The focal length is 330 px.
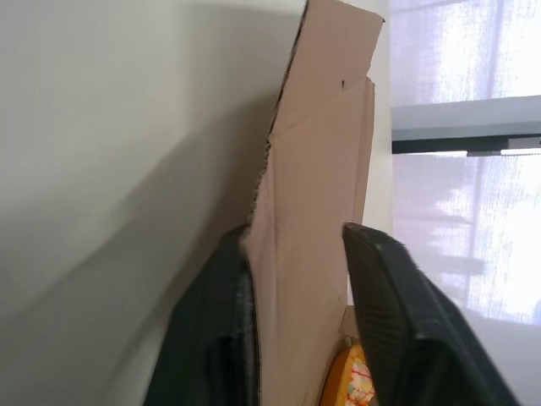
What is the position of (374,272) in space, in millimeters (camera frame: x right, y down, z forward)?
(22, 15, 73)

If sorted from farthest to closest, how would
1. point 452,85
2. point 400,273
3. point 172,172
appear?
point 452,85 → point 172,172 → point 400,273

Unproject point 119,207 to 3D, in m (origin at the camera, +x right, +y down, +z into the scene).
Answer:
(-0.036, 0.001, 0.079)

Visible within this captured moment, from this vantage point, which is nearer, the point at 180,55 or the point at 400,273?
the point at 400,273

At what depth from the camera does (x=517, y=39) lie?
714 mm

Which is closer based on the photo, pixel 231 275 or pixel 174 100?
pixel 231 275

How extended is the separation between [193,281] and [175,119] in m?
0.048

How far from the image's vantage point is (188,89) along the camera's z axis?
0.097m

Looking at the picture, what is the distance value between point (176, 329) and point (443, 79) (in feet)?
2.975

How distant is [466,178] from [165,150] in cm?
96.2

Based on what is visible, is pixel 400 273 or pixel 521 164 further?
pixel 521 164

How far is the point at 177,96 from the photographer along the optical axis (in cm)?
9.4

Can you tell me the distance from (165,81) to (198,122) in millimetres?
15

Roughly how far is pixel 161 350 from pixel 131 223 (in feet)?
0.110

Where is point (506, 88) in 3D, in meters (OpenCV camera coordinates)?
(0.542, -0.264, 0.759)

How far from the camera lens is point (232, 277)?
6.7 centimetres

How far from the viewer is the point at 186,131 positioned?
97mm

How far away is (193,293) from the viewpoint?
0.065 m

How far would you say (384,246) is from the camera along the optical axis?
0.075m

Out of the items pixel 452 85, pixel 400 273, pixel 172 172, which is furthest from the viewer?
pixel 452 85

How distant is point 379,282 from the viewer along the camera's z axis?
0.228 ft

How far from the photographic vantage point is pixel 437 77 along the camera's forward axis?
2.612 feet

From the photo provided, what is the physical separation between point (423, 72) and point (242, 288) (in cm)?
88.8
